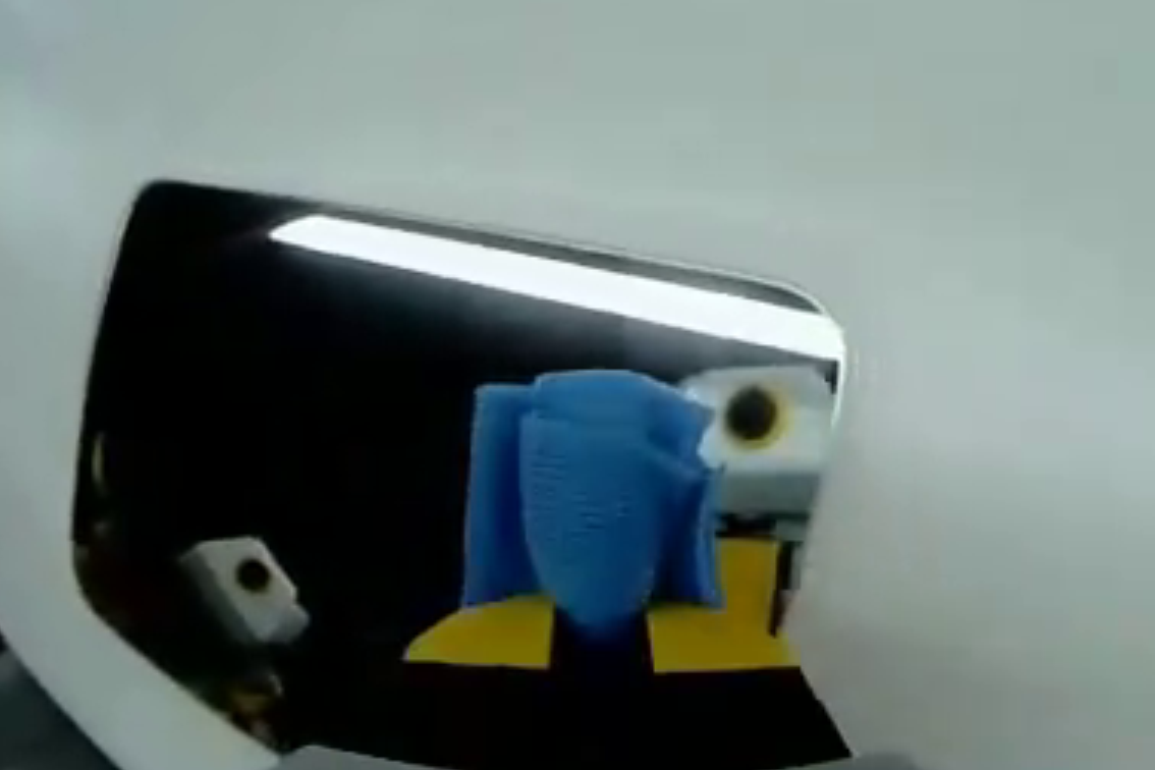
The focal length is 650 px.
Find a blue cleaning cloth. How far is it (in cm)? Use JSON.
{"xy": [588, 511], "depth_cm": 10.1}
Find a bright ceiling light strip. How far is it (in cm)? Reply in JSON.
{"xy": [615, 294], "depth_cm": 13.8}
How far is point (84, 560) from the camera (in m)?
0.17
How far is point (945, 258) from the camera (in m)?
0.12
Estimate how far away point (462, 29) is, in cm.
16.7
